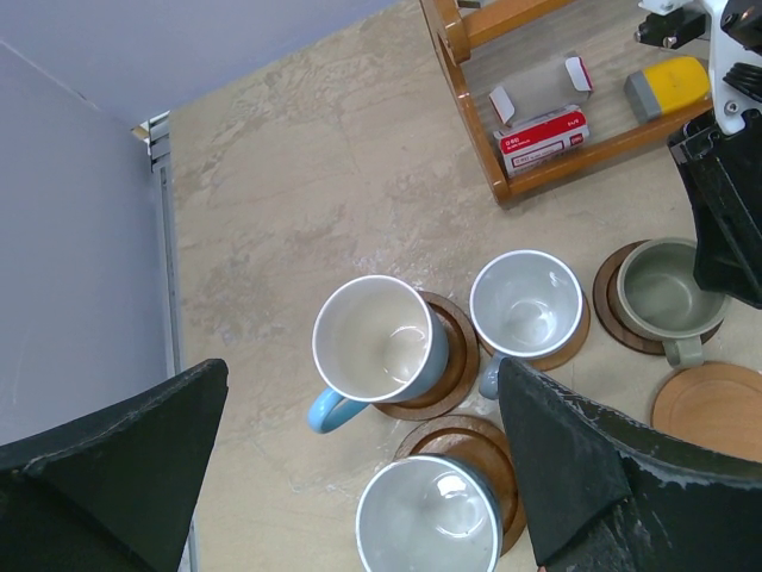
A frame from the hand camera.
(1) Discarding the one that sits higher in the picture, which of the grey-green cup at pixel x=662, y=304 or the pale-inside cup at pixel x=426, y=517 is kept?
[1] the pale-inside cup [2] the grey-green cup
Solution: [1]
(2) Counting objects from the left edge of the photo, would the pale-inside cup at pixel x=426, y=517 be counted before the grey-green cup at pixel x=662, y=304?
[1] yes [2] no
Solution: [1]
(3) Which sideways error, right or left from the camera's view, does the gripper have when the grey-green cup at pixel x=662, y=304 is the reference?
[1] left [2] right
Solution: [1]
